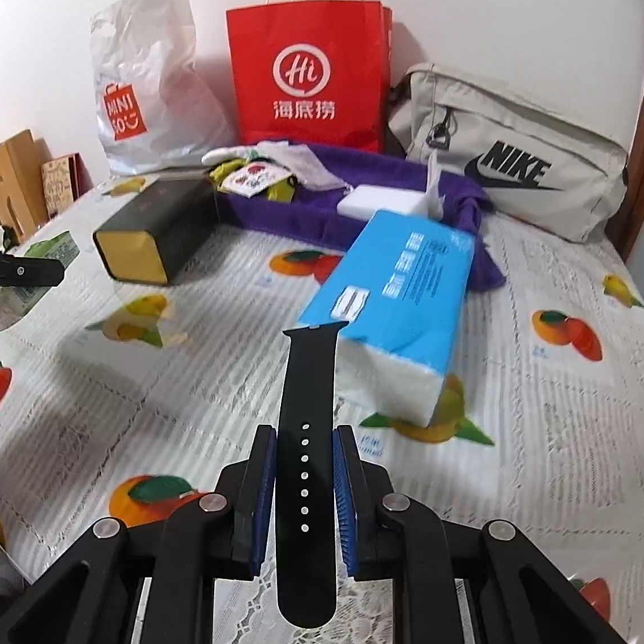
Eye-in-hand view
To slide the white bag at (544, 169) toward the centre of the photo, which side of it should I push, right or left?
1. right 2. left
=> 1
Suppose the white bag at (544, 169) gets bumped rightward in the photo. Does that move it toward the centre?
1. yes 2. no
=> 2
